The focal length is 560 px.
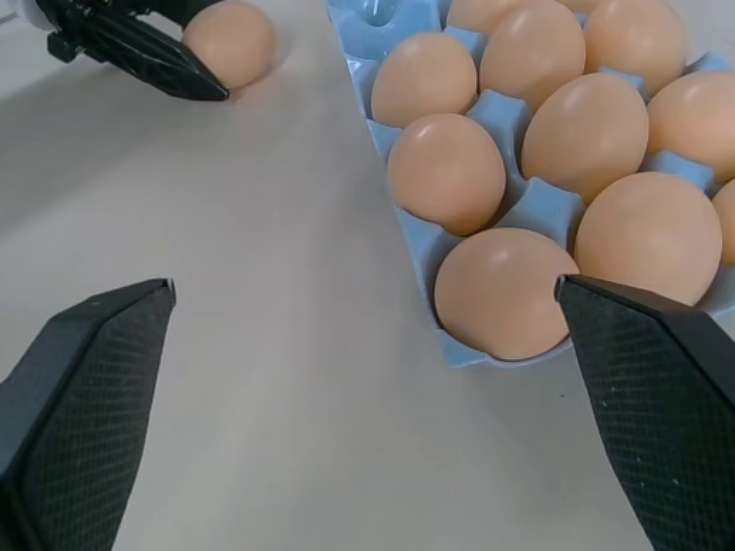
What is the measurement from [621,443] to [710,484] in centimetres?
1.8

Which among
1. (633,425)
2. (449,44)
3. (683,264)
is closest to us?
(633,425)

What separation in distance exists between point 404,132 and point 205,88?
0.404 feet

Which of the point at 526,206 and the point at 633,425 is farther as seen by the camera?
the point at 526,206

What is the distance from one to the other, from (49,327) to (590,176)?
0.540 ft

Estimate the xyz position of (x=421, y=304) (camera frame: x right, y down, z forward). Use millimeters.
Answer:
(19, 10, 197)

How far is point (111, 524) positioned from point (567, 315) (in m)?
0.080

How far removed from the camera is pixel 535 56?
0.210 meters

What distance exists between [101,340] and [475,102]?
0.173 meters

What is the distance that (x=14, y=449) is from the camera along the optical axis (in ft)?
0.180

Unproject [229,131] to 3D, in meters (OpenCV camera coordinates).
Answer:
(-0.066, -0.069, 0.263)

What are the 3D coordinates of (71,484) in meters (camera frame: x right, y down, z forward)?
(-0.034, 0.024, 0.063)

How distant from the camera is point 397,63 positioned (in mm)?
210

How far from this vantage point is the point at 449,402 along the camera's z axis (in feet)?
0.571

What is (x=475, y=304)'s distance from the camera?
0.518ft

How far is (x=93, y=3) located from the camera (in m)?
0.247

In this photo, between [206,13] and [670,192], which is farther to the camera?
[206,13]

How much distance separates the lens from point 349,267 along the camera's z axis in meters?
0.207

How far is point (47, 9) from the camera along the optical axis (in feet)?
0.822

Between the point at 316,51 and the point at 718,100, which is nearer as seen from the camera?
the point at 718,100

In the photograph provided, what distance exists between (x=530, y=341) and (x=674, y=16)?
0.150m

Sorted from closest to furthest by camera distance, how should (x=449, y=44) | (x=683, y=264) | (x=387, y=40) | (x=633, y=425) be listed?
(x=633, y=425) → (x=683, y=264) → (x=449, y=44) → (x=387, y=40)

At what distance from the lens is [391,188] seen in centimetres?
19.0
